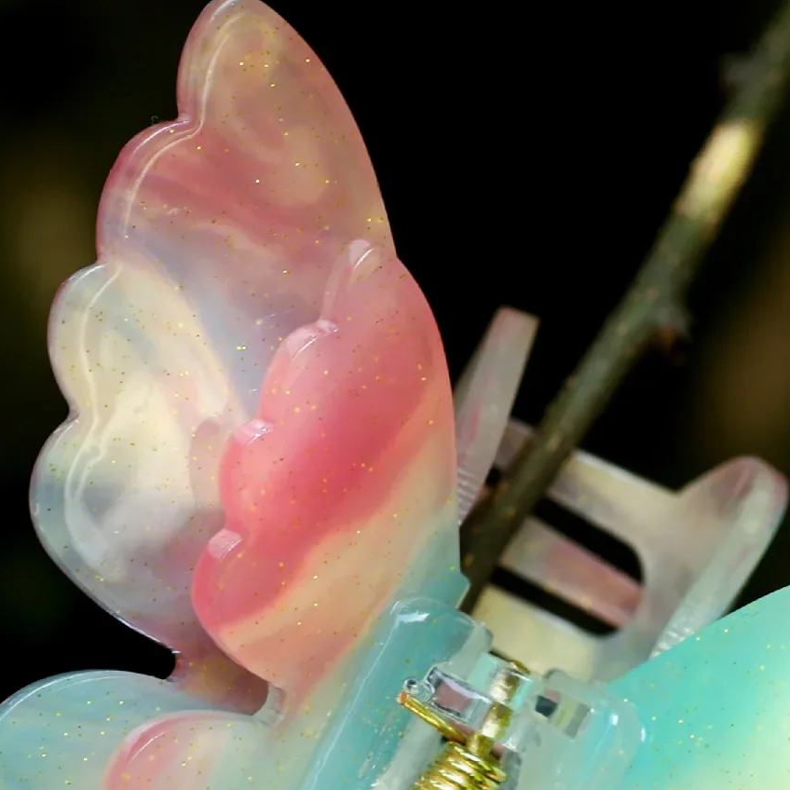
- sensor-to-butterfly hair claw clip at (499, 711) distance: 16.6 cm
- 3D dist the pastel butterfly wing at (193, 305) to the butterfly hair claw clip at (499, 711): 3.3 cm
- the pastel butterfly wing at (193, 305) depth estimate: 16.3 cm
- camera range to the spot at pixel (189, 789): 15.9 cm
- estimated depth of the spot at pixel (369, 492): 16.1 cm
